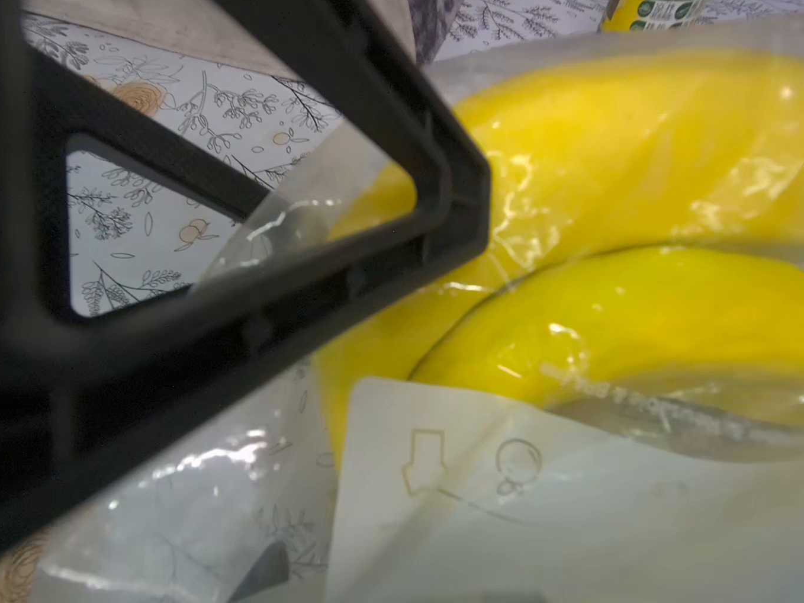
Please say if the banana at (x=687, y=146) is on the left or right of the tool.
right

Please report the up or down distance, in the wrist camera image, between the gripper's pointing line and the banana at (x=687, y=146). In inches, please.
up by 3.3 inches

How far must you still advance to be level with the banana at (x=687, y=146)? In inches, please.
1.8 inches

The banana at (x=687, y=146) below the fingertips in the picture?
no

